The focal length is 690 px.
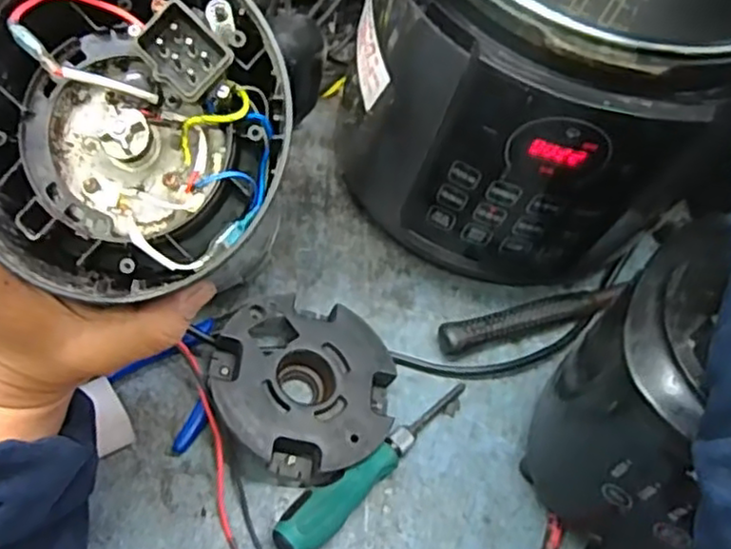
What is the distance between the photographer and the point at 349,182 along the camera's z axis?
1.954 feet

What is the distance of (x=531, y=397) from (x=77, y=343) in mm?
358

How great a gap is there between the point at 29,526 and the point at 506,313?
37.5 cm

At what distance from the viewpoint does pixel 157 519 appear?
42.9 centimetres

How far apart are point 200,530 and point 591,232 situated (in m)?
0.32

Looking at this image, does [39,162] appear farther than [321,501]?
No

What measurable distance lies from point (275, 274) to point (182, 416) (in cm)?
14.1

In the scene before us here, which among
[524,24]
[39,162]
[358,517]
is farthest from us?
[358,517]

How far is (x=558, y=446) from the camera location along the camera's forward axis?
0.47 meters

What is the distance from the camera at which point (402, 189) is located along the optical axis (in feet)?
1.74

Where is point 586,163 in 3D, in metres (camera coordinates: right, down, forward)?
(0.122, -0.063, 0.428)

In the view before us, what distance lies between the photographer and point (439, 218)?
1.645 ft

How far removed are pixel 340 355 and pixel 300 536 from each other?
0.423 feet

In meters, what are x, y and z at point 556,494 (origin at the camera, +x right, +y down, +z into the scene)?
(0.124, 0.148, 0.482)

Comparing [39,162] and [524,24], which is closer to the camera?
[39,162]

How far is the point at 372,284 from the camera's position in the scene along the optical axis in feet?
1.85

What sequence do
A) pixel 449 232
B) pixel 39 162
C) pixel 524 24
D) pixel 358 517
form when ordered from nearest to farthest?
pixel 39 162 < pixel 524 24 < pixel 358 517 < pixel 449 232

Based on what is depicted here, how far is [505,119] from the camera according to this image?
0.42 metres

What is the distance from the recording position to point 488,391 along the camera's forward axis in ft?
1.75

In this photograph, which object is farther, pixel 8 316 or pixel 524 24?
pixel 524 24

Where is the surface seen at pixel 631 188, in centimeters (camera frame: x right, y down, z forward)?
(15.5, -5.0, 45.1)

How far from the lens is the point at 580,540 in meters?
0.48

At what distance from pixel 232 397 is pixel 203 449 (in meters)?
0.05
